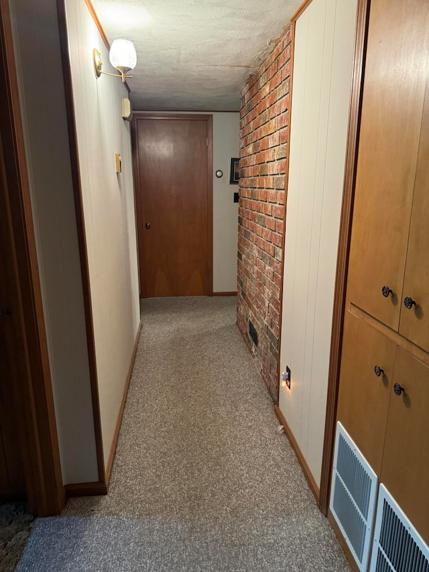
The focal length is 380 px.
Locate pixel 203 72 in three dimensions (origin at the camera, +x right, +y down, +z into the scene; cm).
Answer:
(-8, -161, 286)

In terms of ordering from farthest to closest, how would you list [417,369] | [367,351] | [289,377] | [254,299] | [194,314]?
[194,314] > [254,299] > [289,377] > [367,351] > [417,369]

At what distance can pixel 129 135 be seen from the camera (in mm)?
3520

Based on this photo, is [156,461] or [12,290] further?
[156,461]

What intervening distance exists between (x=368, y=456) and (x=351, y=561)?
471 mm

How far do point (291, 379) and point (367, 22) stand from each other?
164cm

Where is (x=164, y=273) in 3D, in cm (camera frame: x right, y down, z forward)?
(-64, -16, 488)

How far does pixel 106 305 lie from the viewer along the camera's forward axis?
205 centimetres

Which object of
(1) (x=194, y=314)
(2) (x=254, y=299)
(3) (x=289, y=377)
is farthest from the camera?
(1) (x=194, y=314)

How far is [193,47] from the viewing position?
2.32m

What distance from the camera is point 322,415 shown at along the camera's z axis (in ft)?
5.49

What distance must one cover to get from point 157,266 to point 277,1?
342cm

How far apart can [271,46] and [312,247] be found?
1415 mm

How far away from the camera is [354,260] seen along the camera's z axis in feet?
4.33

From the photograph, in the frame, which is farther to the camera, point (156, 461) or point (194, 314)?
point (194, 314)

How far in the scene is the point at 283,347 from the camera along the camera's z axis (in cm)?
229

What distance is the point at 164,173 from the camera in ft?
15.1

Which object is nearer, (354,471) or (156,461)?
(354,471)

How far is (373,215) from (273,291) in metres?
1.35

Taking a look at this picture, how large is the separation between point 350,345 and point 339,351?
10 cm

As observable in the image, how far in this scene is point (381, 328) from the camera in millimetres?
1169

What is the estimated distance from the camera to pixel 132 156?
14.6 ft

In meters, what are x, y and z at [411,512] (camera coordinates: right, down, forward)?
(0.53, 0.61, 1.03)
